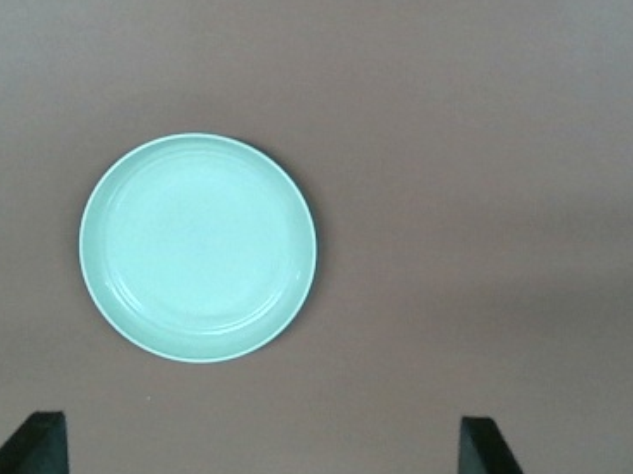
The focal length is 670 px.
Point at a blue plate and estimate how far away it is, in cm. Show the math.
Position in the image: (195, 233)
Edges: (80, 248), (316, 248)
Size in the image = 316 - 80 = 236 px
Real size ≈ 20.0 cm
Distance = focal length * real size / size in the image = 670 * 20.0 / 236 = 56.8 cm
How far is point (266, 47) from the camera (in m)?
0.56
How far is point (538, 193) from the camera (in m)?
0.58
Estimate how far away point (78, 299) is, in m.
0.59
